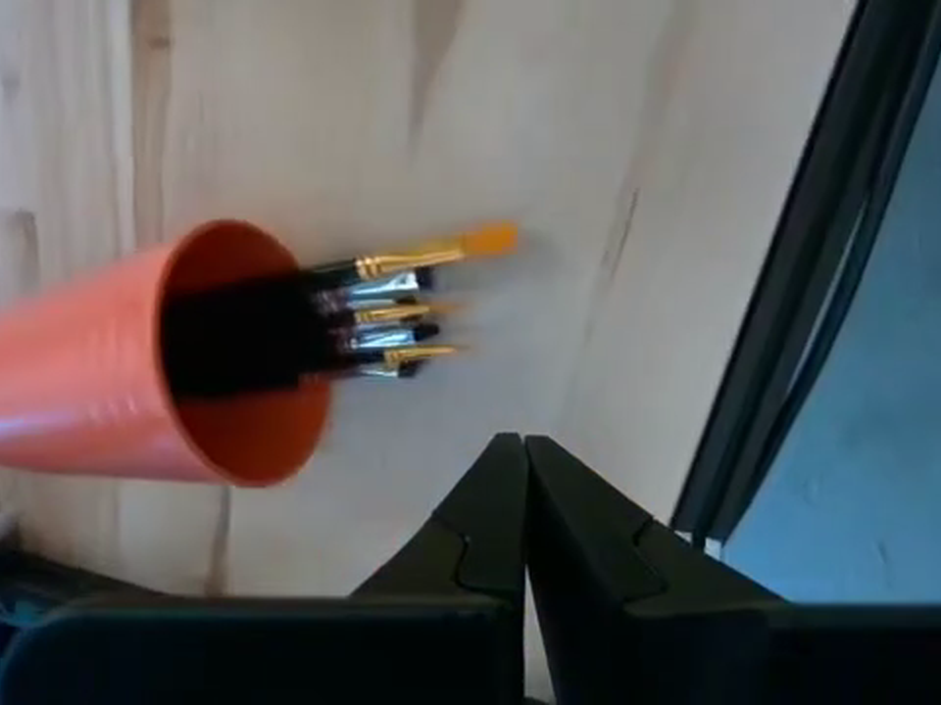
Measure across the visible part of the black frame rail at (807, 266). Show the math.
Actual size: about 3.0 cm
Edge pixels: (768, 252), (853, 283)
Apparent size = sqrt((853 - 768)^2 + (283 - 252)^2) = 90 px
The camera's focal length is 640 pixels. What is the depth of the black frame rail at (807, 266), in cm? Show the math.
Depth = focal length * actual size / apparent size = 640 * 3.0 / 90 = 21.3 cm
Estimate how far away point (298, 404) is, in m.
0.24
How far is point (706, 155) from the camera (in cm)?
20.3
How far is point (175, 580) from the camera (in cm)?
31.4
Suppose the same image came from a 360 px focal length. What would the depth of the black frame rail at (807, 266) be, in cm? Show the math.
Depth = focal length * actual size / apparent size = 360 * 3.0 / 90 = 12.0 cm
